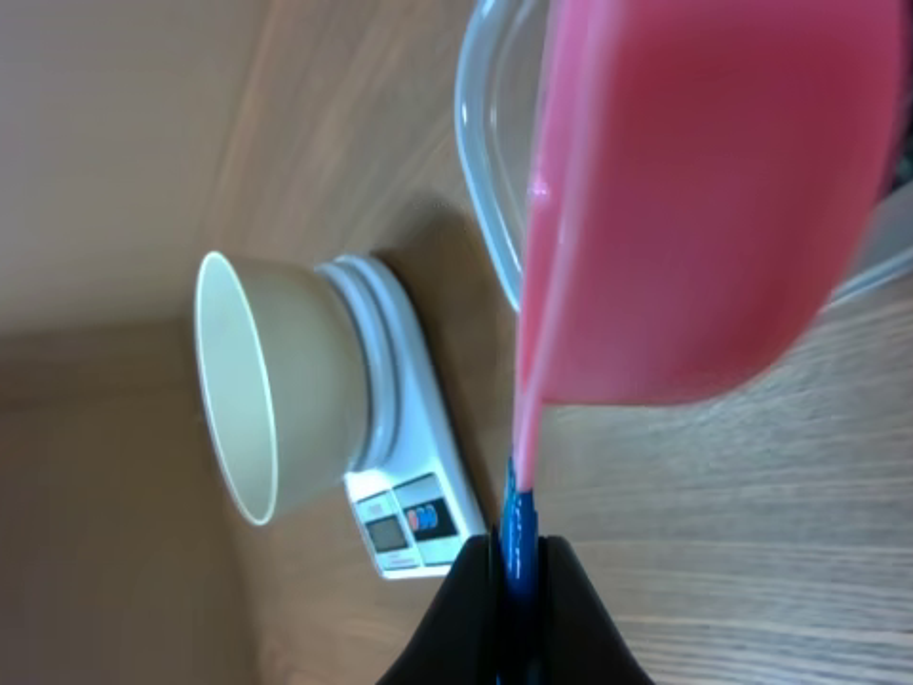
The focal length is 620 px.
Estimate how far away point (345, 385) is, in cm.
34.4
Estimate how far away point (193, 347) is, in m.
1.040
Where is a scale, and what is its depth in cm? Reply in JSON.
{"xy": [409, 493], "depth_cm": 38.5}
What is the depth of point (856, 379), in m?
0.182
